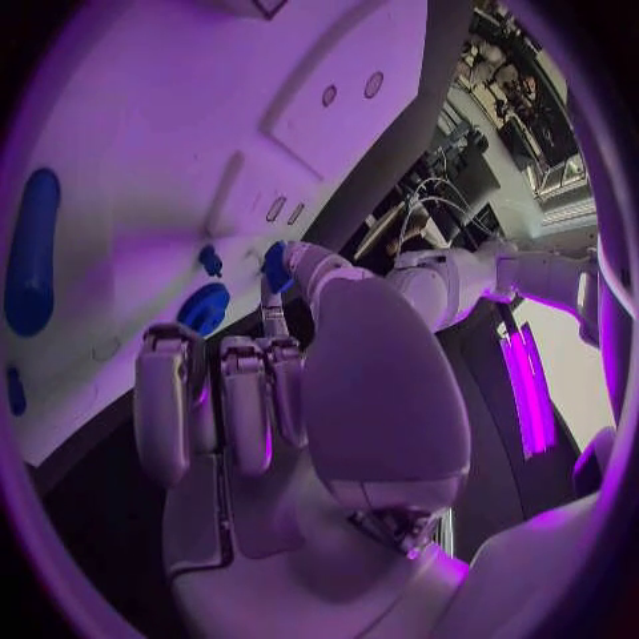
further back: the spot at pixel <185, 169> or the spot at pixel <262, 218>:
spot at pixel <262, 218>
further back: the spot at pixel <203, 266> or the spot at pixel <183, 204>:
spot at pixel <203, 266>
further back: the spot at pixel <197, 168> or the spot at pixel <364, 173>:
spot at pixel <364, 173>
